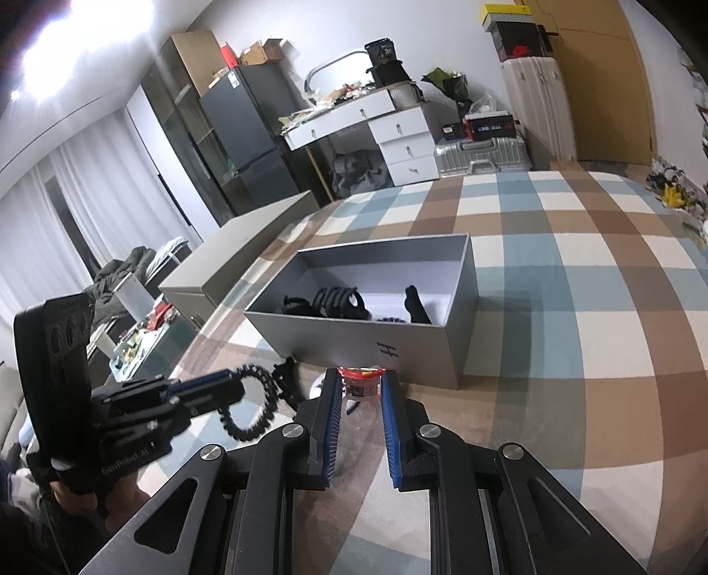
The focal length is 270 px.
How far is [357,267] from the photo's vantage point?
0.269m

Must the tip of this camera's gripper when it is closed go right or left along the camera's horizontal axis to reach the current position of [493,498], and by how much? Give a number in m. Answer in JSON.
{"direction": "right", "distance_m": 0.037}

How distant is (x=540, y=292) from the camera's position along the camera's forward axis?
202mm

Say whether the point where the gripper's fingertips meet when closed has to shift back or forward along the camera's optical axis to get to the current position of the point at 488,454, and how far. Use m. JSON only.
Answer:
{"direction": "back", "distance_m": 0.060}

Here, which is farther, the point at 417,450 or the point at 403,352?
the point at 403,352

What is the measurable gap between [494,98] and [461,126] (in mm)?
535

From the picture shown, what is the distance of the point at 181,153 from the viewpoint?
197.3cm

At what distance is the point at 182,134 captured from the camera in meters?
1.800

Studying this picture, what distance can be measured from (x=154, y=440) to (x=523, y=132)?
163.1 cm

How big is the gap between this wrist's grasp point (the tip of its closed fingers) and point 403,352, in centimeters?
4.6

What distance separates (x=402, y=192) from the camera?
1.637 feet

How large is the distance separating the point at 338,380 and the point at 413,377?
0.087 m

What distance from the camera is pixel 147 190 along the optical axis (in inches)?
88.84

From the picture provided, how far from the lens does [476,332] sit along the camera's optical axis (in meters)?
0.202

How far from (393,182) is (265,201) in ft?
3.509

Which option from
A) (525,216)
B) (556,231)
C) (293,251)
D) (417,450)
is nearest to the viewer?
(417,450)

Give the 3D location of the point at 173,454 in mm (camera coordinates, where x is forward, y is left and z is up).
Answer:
(213, 206, -161)

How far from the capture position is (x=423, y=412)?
0.093 meters

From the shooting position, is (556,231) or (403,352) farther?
(556,231)

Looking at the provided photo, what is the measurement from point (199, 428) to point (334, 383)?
22.5 cm

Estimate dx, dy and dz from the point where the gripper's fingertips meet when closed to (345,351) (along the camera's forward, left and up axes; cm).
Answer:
(6.9, 1.3, 0.4)

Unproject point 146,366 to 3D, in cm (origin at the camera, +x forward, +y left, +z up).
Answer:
(65.3, 68.9, -18.9)

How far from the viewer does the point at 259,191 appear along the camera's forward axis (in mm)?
1970

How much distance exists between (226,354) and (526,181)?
0.532 metres

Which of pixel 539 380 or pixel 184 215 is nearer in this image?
pixel 539 380

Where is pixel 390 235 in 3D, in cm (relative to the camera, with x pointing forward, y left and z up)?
(38.0, -4.0, 10.2)

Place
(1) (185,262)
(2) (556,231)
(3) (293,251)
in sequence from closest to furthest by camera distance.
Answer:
(2) (556,231), (3) (293,251), (1) (185,262)
